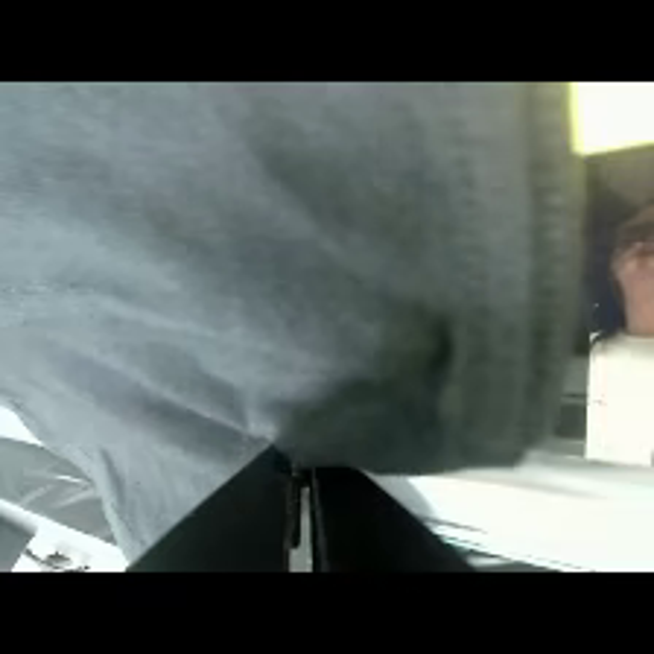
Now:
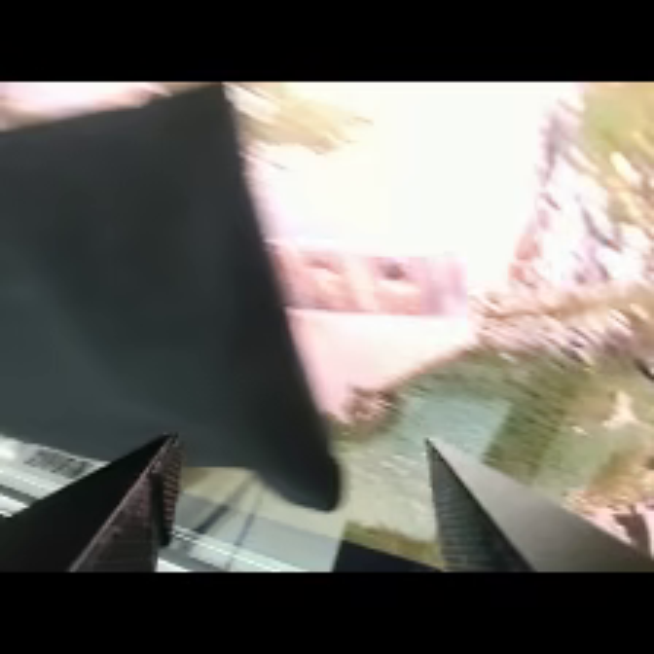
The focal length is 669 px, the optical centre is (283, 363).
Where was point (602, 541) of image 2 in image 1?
on the gripper
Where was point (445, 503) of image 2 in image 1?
on the gripper
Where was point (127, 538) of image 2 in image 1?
on the gripper
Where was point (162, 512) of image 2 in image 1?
on the gripper
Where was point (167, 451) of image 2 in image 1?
on the gripper
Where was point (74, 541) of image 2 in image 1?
on the gripper
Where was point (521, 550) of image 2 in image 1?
on the gripper
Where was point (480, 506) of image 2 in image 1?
on the gripper
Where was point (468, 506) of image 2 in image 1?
on the gripper
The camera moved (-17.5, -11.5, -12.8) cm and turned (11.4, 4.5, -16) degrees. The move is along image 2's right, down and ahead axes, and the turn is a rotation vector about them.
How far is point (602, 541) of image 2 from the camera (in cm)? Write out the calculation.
In image 1: it moves with the camera, so can't triangulate
Estimated depth ≈ 11.0 cm
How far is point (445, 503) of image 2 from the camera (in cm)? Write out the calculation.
In image 1: it moves with the camera, so can't triangulate
Estimated depth ≈ 15.0 cm
